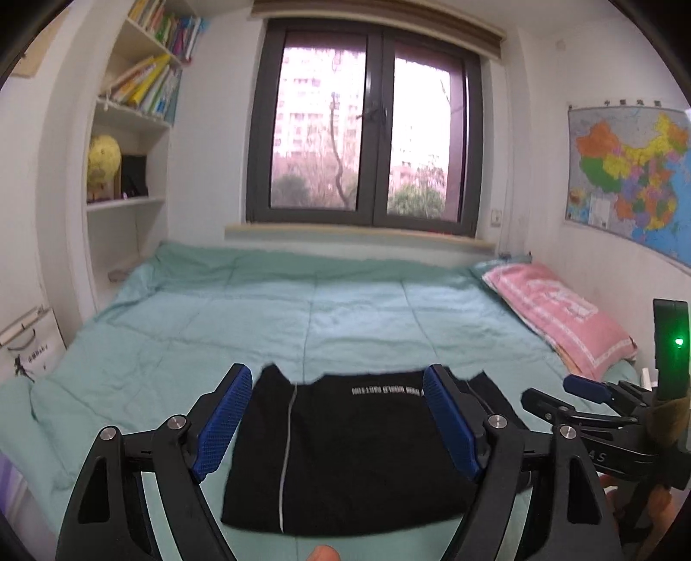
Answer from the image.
what depth is the point at (279, 269) at
Answer: Maybe 107.9cm.
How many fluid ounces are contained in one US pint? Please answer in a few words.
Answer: 16 US fluid ounces
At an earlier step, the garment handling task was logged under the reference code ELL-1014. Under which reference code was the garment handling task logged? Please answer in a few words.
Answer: Reference code ELL-1014
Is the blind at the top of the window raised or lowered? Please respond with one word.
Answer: Raised
The bed at (173, 329) nearer to the lens than the point at (521, 199)? Write 1 for yes and 0 for no.
Answer: 1
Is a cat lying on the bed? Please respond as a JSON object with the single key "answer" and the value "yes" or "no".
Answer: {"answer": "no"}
At what distance from the camera does the point at (489, 161) appear?
Answer: Looks like 111.5cm.
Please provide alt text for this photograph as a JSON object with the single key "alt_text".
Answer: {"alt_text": "A black garment lies on a pale green bed beneath a dark-framed window, with bookshelves to the left, a colourful map on the right-hand wall and gripper arms in the foreground."}
